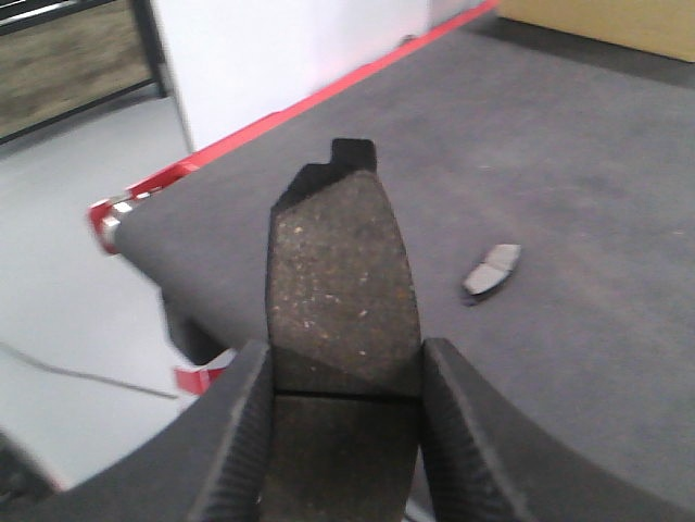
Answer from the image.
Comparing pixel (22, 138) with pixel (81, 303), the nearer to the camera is pixel (81, 303).
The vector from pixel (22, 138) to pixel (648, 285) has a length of 2905 mm.
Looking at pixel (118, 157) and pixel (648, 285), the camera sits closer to pixel (648, 285).
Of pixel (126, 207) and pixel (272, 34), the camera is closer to pixel (126, 207).
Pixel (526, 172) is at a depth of 811 mm.
